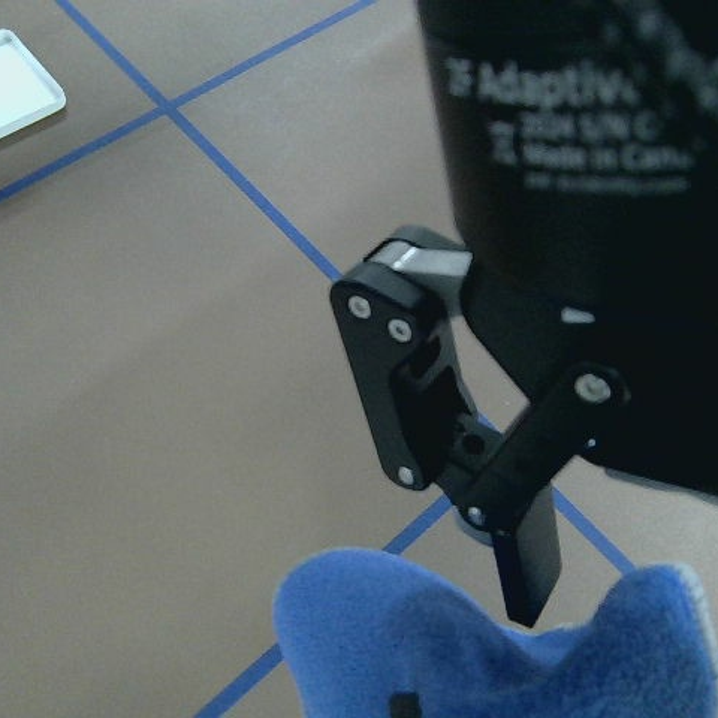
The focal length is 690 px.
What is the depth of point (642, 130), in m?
0.087
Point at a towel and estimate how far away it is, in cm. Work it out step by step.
Pixel: (383, 639)
Opposite edges: (277, 633), (712, 633)
Apparent size = 712 - 277 = 435 px
Physical size ≈ 11.8 cm
Distance from the camera = focal length × physical size / apparent size = 690 × 11.8 / 435 = 18.7 cm
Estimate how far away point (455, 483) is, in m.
0.195
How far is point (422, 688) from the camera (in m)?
0.174
